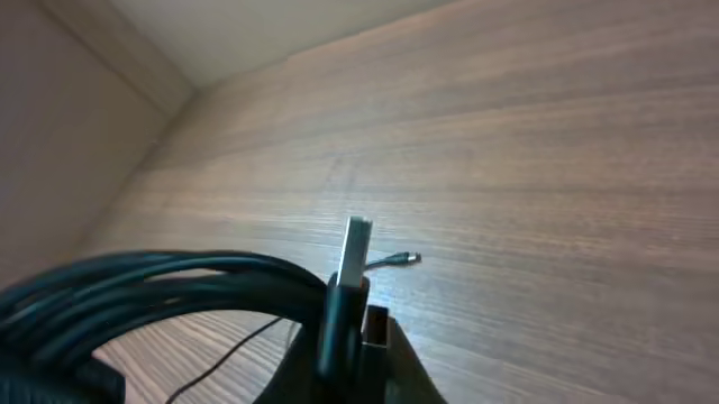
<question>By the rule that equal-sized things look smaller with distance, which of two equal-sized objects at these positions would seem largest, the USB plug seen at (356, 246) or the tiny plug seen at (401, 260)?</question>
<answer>the USB plug</answer>
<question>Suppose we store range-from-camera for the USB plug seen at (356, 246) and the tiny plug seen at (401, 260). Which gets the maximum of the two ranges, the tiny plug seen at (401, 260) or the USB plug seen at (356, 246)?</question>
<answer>the tiny plug</answer>
